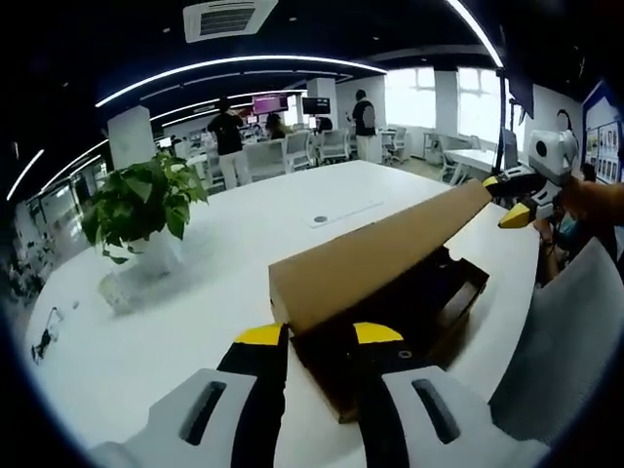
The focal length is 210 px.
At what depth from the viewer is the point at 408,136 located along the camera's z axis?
472.6 centimetres

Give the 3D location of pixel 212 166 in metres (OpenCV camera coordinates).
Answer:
(-1.588, -0.976, 2.654)

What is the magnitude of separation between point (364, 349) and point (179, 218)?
42.4cm

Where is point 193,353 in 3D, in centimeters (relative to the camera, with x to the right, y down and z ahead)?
(-21.0, 20.3, 25.2)

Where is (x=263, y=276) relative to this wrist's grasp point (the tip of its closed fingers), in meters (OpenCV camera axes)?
(-0.115, 0.043, 0.295)

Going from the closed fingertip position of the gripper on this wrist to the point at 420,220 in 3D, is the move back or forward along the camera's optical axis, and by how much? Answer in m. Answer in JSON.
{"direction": "forward", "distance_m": 0.027}

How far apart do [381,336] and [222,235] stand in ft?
1.94

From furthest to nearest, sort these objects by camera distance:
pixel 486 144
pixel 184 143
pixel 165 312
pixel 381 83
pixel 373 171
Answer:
pixel 381 83 > pixel 184 143 > pixel 486 144 > pixel 373 171 > pixel 165 312

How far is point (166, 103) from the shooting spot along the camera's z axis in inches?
149.04

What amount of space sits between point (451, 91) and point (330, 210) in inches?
208.99

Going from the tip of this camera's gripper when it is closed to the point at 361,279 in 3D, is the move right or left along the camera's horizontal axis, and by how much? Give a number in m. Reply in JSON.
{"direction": "right", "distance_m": 0.026}

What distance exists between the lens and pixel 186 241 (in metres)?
0.57

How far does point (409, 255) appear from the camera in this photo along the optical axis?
0.409 ft

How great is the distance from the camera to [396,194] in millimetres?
760

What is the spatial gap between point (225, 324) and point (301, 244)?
0.27 m

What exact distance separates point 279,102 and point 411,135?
3.64 metres

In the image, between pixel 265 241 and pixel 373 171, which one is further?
pixel 373 171

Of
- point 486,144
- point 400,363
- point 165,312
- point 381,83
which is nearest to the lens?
point 400,363

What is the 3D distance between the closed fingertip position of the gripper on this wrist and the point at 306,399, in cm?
18.5

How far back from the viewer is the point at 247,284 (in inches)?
15.74

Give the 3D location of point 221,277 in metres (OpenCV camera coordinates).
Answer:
(-0.219, 0.102, 0.421)

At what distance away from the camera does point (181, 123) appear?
4700 mm

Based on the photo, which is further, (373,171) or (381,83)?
(381,83)

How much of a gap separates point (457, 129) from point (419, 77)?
1.76 meters

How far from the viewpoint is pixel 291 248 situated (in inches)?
19.77

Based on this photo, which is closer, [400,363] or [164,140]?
[400,363]

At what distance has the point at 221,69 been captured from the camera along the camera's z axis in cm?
332.2
